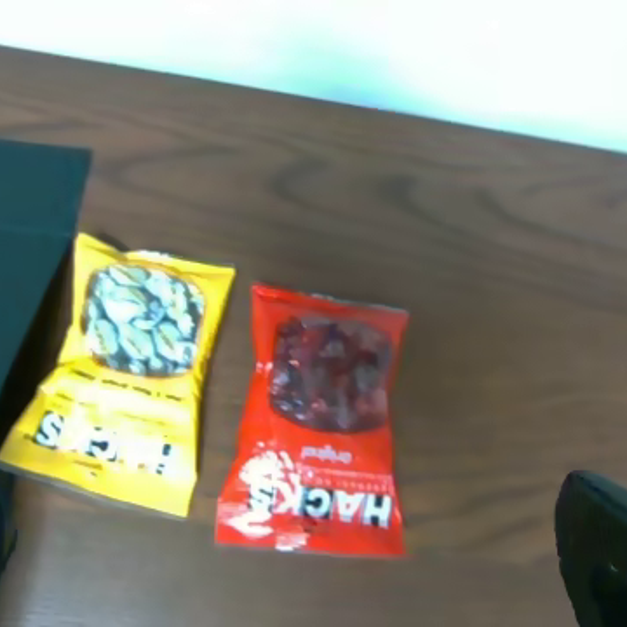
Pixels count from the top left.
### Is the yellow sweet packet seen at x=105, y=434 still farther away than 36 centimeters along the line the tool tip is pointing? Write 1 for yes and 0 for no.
0

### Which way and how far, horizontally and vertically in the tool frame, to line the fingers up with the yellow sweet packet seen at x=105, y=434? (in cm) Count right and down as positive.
-10.3, 14.0

